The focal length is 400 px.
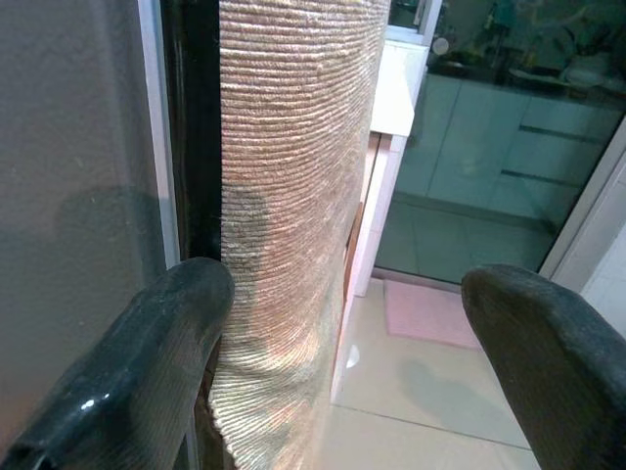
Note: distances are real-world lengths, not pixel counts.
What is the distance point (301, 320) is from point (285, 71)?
8.9 cm

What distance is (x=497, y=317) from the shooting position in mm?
89

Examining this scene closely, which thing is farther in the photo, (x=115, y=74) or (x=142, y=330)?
(x=115, y=74)

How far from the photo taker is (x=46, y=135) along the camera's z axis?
104mm

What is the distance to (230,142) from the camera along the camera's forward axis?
10.0cm

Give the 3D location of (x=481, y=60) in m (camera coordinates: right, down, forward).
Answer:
(0.459, -0.485, 1.092)

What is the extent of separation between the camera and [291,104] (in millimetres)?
98

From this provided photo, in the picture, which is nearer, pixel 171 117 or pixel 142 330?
pixel 142 330

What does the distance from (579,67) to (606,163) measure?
281 mm

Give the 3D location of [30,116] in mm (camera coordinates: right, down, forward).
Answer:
(-71, -31, 101)

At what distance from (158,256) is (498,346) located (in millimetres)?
98

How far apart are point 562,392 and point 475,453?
1093 millimetres

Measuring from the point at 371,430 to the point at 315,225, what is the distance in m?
0.989

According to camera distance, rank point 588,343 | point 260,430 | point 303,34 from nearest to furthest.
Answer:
point 588,343 < point 303,34 < point 260,430

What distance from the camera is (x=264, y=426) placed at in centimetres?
14.9

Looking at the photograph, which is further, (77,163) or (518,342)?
(77,163)

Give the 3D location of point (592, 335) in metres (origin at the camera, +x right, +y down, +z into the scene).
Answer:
(0.045, 0.016, 0.064)

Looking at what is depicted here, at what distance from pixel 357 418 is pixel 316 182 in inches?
39.62

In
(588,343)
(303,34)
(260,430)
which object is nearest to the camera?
(588,343)

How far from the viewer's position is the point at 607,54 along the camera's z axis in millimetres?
1055

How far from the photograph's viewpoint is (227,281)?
0.094 m

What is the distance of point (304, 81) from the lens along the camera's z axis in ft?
0.318

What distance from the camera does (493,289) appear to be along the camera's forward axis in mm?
89
